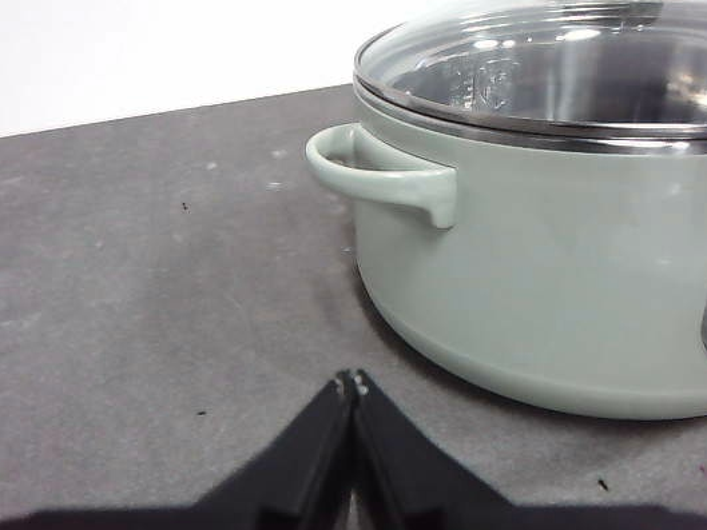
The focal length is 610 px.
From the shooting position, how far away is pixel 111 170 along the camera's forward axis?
0.585m

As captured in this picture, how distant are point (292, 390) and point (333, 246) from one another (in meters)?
0.143

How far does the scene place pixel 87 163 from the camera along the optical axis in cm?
60.5

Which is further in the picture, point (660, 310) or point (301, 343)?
point (301, 343)

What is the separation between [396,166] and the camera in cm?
23.9

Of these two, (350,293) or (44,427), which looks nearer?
(44,427)

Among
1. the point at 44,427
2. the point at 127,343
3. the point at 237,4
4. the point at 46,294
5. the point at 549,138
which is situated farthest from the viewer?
the point at 237,4

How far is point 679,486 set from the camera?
0.776 ft

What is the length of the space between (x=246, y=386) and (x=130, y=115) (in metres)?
0.537

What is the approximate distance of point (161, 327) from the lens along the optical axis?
1.174ft

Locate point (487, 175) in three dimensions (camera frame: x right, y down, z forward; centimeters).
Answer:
(4.7, -3.1, 21.3)

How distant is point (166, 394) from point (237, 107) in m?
0.494

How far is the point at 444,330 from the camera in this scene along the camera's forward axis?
261 millimetres

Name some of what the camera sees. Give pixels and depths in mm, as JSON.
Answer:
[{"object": "steamer", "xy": [555, 267], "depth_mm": 215}]

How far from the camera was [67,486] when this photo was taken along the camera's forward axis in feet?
0.866

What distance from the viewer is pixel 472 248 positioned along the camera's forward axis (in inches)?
8.98

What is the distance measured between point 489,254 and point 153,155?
473 mm

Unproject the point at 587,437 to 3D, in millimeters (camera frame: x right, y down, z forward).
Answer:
(100, 74, 261)
